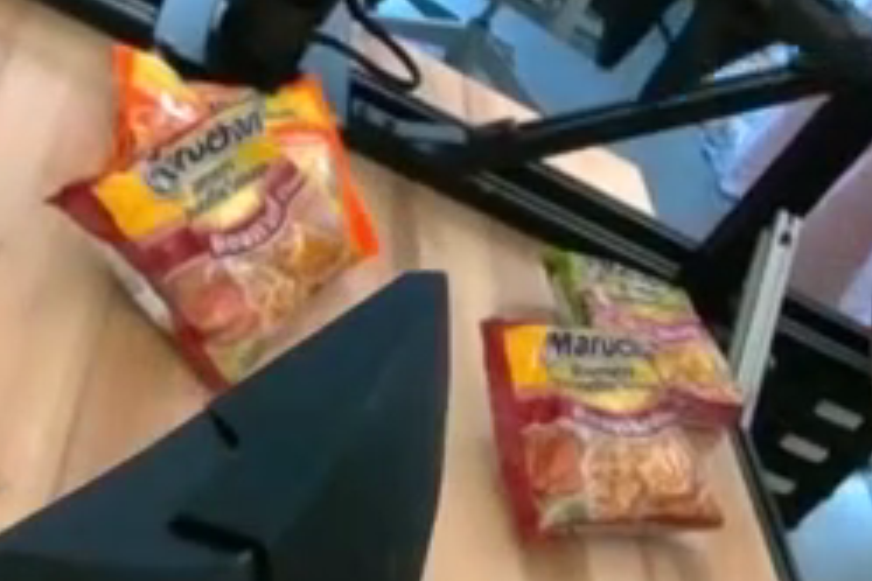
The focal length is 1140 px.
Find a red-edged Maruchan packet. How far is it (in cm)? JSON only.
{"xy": [597, 442], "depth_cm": 57.8}
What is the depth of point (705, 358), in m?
0.734
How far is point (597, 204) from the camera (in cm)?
84.2
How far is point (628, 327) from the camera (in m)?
0.713
